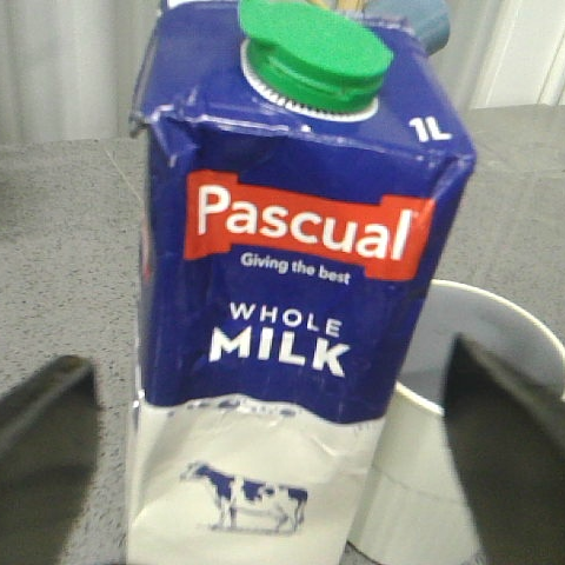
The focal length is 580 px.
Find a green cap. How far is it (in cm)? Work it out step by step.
Position in the image: (312, 53)
Endpoints: (246, 33), (382, 79)
Size in the image = √((382 − 246)² + (79 − 33)²) = 144 px
Actual size ≈ 3.0 cm
Distance = focal length × actual size / size in the image = 580 × 3.0 / 144 = 12.1 cm
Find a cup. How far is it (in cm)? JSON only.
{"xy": [412, 520], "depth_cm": 21.8}
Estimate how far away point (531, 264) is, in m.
0.47
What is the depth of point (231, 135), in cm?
11.5
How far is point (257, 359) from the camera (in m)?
0.15
